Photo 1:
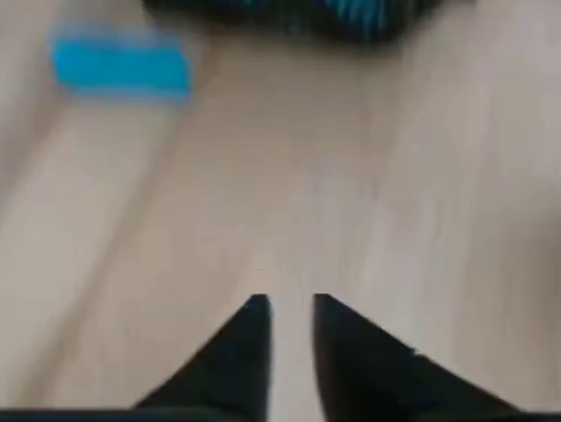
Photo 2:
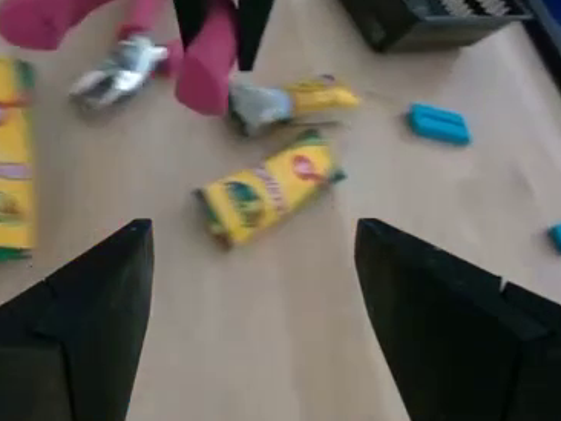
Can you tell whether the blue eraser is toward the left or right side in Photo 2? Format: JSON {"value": "right"}
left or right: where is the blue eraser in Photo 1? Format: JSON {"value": "left"}
